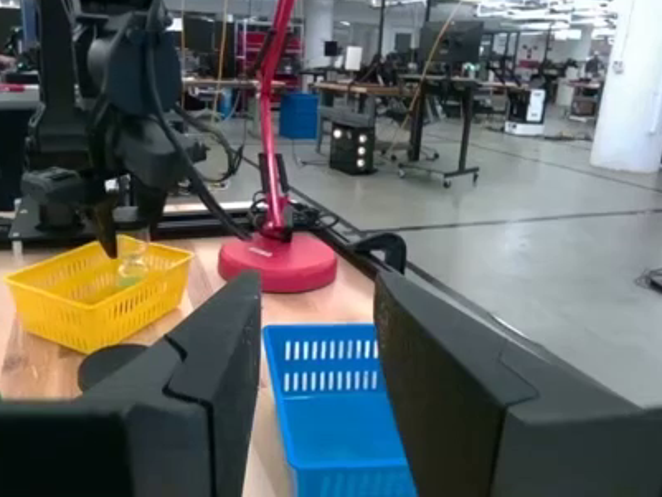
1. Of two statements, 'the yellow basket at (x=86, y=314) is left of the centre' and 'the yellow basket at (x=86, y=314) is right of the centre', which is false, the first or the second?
The second
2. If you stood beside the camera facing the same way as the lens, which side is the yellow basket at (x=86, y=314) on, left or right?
Left
